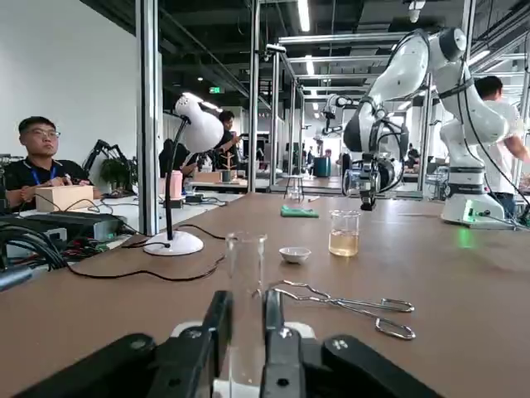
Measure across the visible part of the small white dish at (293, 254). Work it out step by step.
Physical span ≈ 5.5 cm
Edges: (281, 255), (308, 255)
Span in pixels = 308 - 281 = 27 px
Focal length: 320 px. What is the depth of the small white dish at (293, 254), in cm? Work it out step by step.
Depth = focal length × physical span / span in pixels = 320 × 5.5 / 27 = 65.2 cm
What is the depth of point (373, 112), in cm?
85.8
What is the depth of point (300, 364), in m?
0.09
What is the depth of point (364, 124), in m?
0.86
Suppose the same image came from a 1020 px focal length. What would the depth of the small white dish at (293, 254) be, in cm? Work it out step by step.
Depth = focal length × physical span / span in pixels = 1020 × 5.5 / 27 = 207.8 cm
